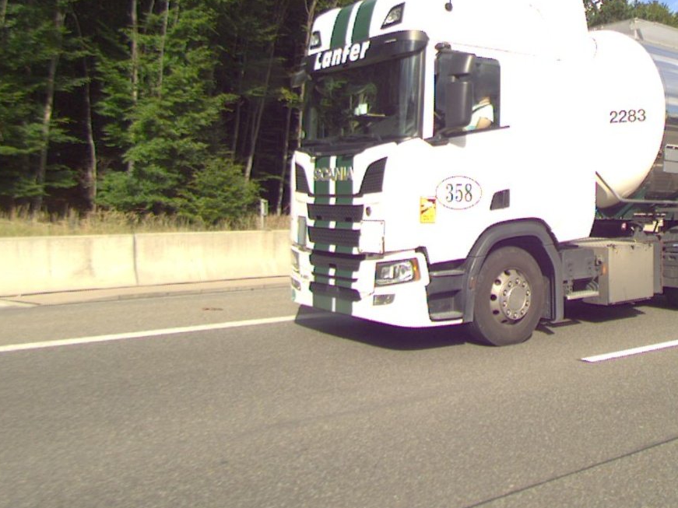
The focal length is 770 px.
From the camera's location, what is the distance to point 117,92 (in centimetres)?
3709

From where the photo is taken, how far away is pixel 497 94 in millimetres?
7189

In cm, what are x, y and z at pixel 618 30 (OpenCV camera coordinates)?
(368, -284, 962)

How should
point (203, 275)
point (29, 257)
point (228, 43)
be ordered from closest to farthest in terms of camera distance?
point (29, 257) < point (203, 275) < point (228, 43)

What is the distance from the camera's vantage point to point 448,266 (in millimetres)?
7376

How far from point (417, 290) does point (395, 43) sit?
2430 mm

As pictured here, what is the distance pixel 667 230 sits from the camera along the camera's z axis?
10.7 meters

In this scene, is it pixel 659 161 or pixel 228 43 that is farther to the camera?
pixel 228 43

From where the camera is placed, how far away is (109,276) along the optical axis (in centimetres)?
1231

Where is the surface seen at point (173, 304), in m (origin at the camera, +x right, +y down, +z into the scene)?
(-2.12, 0.62, 10.90)

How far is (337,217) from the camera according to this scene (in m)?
8.73

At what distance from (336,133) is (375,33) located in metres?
1.33

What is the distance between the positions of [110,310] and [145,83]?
93.7 ft

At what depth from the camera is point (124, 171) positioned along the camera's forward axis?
42.2 meters

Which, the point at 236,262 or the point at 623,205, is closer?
the point at 623,205

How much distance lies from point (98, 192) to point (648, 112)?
33444mm

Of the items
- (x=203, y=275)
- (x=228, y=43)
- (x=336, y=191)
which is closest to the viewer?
(x=336, y=191)

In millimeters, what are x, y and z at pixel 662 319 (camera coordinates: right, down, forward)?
(3863, 776, 8835)

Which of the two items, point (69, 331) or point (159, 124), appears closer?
point (69, 331)

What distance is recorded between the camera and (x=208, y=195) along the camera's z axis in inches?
1342

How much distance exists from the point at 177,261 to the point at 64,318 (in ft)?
10.1

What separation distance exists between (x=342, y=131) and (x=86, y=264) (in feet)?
16.5

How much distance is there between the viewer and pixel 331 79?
8.49 meters
